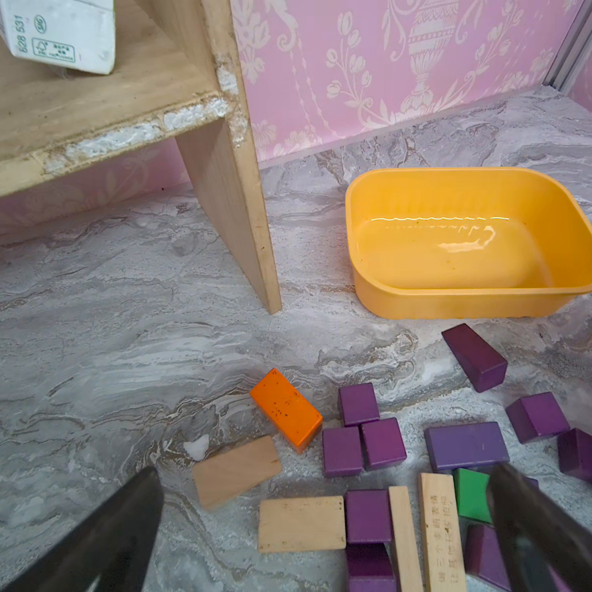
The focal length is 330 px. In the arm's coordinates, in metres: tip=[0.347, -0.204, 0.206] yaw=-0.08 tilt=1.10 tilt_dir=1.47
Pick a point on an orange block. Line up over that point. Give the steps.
Orange block: at (295, 416)
Spot straight below the gripper: (318, 519)
Error right in the image ~ -0.019 m
Error up in the image ~ 0.067 m
Image right, in the arm's axes = (cos(yaw), sin(yaw)) = (cos(-0.08), sin(-0.08)) = (0.997, -0.080)
Image up, in the arm's axes = (-sin(yaw), cos(yaw)) = (0.080, 0.997)
Move = error right * image right + error up * image up = -0.019 * (0.997, -0.080) + 0.067 * (0.080, 0.997) = (-0.014, 0.068) m
Goal = tip + move = (0.347, -0.204) + (-0.014, 0.068) = (0.333, -0.136) m
Length of the move = sqrt((-0.014)**2 + 0.068**2) = 0.069 m
Already lined up (within 0.02 m)? 0.069 >= 0.02, so no
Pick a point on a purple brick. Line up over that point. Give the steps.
Purple brick: at (482, 362)
Spot straight below the gripper: (318, 519)
Error right in the image ~ 0.148 m
Error up in the image ~ 0.113 m
Image right, in the arm's axes = (cos(yaw), sin(yaw)) = (cos(-0.08), sin(-0.08)) = (0.997, -0.080)
Image up, in the arm's axes = (-sin(yaw), cos(yaw)) = (0.080, 0.997)
Move = error right * image right + error up * image up = 0.148 * (0.997, -0.080) + 0.113 * (0.080, 0.997) = (0.157, 0.101) m
Goal = tip + move = (0.347, -0.204) + (0.157, 0.101) = (0.504, -0.103) m
Length of the move = sqrt(0.157**2 + 0.101**2) = 0.187 m
Already lined up (within 0.02 m)? 0.187 >= 0.02, so no
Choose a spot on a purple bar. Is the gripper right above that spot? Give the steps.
Purple bar: at (538, 420)
Spot straight below the gripper: (318, 519)
Error right in the image ~ 0.177 m
Error up in the image ~ 0.062 m
Image right, in the arm's axes = (cos(yaw), sin(yaw)) = (cos(-0.08), sin(-0.08)) = (0.997, -0.080)
Image up, in the arm's axes = (-sin(yaw), cos(yaw)) = (0.080, 0.997)
Move = error right * image right + error up * image up = 0.177 * (0.997, -0.080) + 0.062 * (0.080, 0.997) = (0.181, 0.048) m
Goal = tip + move = (0.347, -0.204) + (0.181, 0.048) = (0.528, -0.156) m
Length of the move = sqrt(0.181**2 + 0.048**2) = 0.187 m
Lined up (within 0.02 m)? 0.187 >= 0.02, so no
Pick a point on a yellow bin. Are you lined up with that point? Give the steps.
Yellow bin: at (469, 243)
Spot straight below the gripper: (318, 519)
Error right in the image ~ 0.180 m
Error up in the image ~ 0.265 m
Image right, in the arm's axes = (cos(yaw), sin(yaw)) = (cos(-0.08), sin(-0.08)) = (0.997, -0.080)
Image up, in the arm's axes = (-sin(yaw), cos(yaw)) = (0.080, 0.997)
Move = error right * image right + error up * image up = 0.180 * (0.997, -0.080) + 0.265 * (0.080, 0.997) = (0.201, 0.250) m
Goal = tip + move = (0.347, -0.204) + (0.201, 0.250) = (0.548, 0.046) m
Length of the move = sqrt(0.201**2 + 0.250**2) = 0.321 m
Lined up (within 0.02 m)? 0.321 >= 0.02, so no
